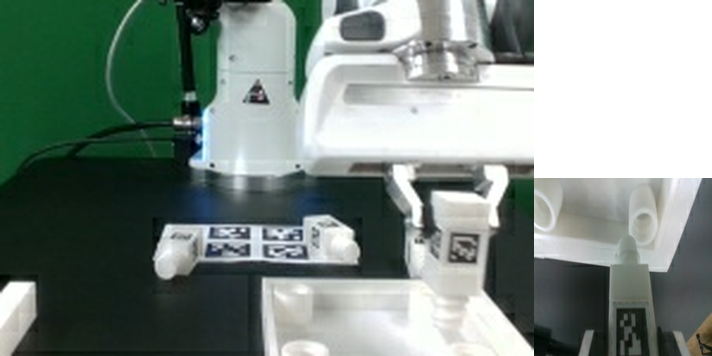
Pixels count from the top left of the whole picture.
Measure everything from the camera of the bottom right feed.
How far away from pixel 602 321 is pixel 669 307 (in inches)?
6.32

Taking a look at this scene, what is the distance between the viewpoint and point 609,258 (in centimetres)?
16.5

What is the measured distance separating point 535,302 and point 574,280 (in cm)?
11.2

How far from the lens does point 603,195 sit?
0.153m

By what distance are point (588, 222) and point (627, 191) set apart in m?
0.055

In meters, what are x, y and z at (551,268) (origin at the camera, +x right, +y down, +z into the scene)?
(-0.129, 0.003, 0.224)

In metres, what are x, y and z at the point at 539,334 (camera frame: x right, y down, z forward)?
(-0.244, 0.111, 0.360)

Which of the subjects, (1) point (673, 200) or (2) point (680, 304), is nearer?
(1) point (673, 200)

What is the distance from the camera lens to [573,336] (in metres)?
0.362

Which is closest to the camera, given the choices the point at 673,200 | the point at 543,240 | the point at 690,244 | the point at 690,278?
the point at 673,200

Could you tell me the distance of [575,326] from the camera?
1.083 feet

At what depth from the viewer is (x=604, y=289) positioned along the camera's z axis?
253 millimetres

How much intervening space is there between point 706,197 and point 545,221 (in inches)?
7.63

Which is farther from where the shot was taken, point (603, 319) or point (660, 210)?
point (603, 319)

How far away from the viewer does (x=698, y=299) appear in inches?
10.19

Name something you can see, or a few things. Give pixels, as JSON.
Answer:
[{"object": "leg", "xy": [632, 305]}, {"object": "raised white round sockets", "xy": [645, 214]}]

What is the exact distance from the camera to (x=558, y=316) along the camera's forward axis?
308mm

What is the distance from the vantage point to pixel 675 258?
0.208 m
